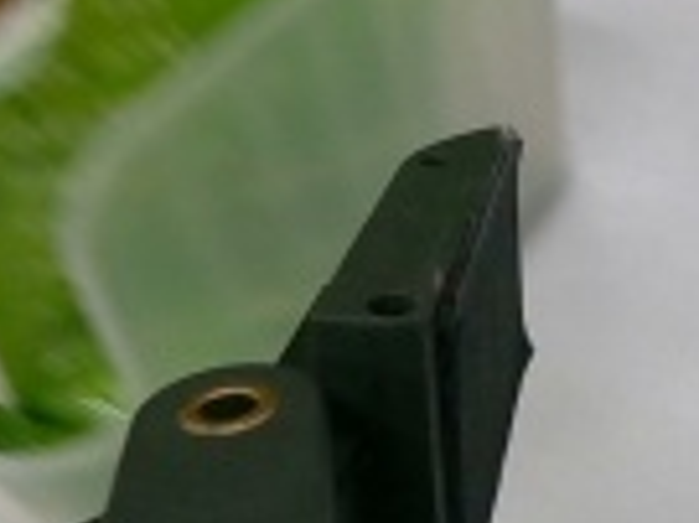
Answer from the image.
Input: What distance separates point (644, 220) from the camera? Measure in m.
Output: That's 0.234 m.
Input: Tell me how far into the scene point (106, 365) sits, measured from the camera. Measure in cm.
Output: Maybe 17.1 cm.
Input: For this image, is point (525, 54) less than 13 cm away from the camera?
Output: no
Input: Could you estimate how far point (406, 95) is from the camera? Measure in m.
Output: About 0.185 m from the camera.
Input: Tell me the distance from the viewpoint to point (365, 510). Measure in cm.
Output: Approximately 7.8 cm.
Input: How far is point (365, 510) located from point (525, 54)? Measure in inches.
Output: Around 5.9 in.
